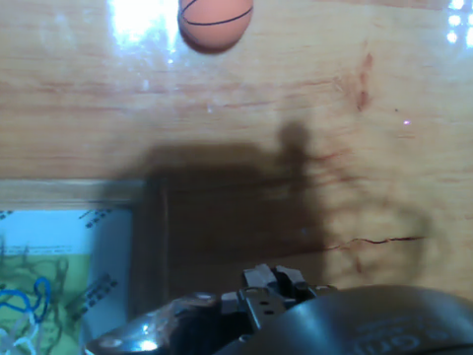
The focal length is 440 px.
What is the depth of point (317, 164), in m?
0.422
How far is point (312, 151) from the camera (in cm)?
41.9
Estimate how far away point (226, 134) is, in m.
0.410
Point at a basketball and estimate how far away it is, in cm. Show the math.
Pixel: (214, 20)
Opposite edges: (179, 24), (248, 24)
Size in pixels = 248 - 179 = 69 px
True size ~ 5.3 cm
Distance = focal length * true size / size in pixels = 440 * 5.3 / 69 = 33.8 cm
